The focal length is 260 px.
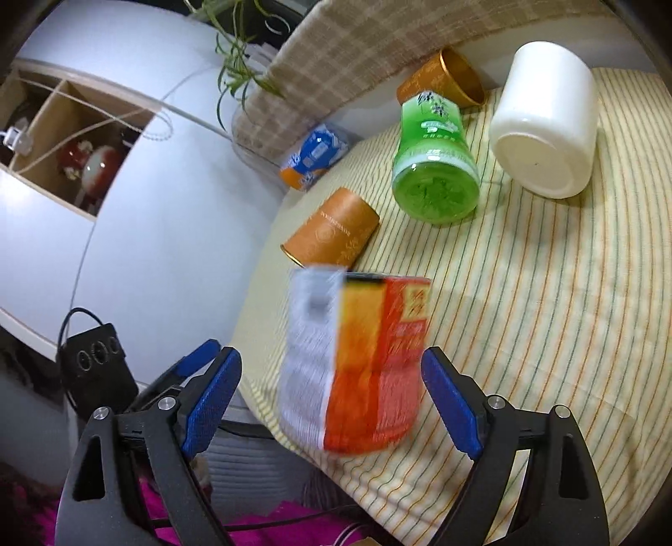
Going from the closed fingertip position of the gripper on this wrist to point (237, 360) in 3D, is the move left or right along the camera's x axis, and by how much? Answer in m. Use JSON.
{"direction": "left", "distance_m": 0.042}

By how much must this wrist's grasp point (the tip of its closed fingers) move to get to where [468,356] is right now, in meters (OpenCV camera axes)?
(0.081, 0.010, 0.006)

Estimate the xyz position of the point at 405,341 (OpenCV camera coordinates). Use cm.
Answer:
(3.5, 3.0, 11.6)

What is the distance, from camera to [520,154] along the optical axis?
0.102 metres

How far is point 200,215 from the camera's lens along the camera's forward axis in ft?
1.644

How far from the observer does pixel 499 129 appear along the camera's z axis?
101 mm

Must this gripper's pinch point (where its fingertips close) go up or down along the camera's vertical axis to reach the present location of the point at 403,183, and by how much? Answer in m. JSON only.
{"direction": "up", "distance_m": 0.099}

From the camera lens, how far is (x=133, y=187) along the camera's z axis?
1.330 ft

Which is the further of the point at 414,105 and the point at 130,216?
the point at 130,216

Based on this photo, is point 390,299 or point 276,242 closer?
point 390,299

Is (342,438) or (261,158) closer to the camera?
(342,438)

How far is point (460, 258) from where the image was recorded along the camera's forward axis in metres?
0.165

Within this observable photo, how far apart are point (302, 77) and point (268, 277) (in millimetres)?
329

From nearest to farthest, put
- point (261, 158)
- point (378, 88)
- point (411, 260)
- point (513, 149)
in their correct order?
point (513, 149) → point (411, 260) → point (378, 88) → point (261, 158)

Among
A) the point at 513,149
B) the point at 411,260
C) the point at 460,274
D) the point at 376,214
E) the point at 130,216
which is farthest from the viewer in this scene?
the point at 130,216

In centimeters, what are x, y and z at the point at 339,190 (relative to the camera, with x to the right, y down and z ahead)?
(0.8, -8.4, 23.6)

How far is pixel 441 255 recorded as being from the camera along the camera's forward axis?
18.0 cm

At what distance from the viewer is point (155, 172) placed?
428 mm

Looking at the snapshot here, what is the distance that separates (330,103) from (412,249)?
0.272 m

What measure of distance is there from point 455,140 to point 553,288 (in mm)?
115

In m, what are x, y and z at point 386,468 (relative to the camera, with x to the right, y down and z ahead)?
(0.037, 0.129, 0.138)

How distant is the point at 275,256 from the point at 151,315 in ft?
1.028

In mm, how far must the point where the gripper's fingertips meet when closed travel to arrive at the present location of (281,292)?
256

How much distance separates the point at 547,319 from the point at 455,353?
0.203 ft

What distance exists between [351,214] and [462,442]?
196mm

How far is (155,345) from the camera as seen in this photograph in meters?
0.463

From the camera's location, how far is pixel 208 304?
1.738 ft
